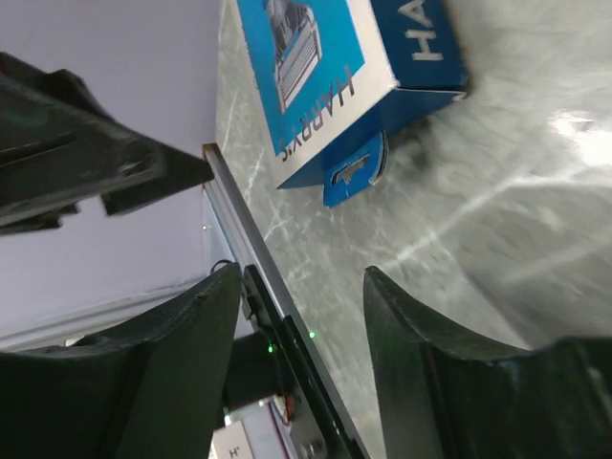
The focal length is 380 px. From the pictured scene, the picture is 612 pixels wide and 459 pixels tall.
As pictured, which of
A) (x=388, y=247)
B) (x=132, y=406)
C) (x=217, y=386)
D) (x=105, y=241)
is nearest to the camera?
(x=132, y=406)

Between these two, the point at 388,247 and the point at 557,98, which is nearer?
the point at 557,98

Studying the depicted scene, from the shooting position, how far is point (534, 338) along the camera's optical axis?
130 millimetres

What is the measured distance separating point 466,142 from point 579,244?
0.171ft

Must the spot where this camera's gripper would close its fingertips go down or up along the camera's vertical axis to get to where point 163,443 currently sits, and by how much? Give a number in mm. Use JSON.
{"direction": "down", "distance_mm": 27}

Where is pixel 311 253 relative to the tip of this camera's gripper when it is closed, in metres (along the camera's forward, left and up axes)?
(0.131, -0.004, -0.001)

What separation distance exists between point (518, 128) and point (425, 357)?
0.090 meters

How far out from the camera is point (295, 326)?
34.5 centimetres

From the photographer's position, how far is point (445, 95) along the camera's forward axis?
131 millimetres

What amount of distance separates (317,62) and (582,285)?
124 mm

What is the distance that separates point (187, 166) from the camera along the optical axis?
0.247 m

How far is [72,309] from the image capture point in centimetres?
61.6

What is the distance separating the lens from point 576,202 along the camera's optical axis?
109 mm

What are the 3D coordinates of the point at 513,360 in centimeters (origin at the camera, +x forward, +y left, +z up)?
(4.0, -2.2, -1.4)

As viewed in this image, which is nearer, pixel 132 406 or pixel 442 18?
pixel 132 406

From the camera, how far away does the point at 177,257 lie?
0.639 m

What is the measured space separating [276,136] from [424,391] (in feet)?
0.525

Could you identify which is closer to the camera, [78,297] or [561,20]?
[561,20]

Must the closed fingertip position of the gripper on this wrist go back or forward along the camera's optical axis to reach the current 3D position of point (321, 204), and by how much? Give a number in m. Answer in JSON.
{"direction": "forward", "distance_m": 0.102}

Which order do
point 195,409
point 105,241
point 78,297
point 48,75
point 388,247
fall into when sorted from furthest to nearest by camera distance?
point 78,297, point 105,241, point 48,75, point 388,247, point 195,409

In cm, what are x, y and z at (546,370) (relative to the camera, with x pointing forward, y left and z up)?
(3.7, -2.3, -1.4)

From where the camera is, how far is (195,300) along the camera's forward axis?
10.3 cm

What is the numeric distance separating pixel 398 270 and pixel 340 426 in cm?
17.3

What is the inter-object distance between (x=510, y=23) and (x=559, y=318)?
9.5 centimetres

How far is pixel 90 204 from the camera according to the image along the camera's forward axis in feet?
1.608

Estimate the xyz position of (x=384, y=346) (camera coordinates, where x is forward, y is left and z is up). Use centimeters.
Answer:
(10.4, -2.0, -3.3)

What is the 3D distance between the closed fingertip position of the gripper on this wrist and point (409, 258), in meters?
0.061
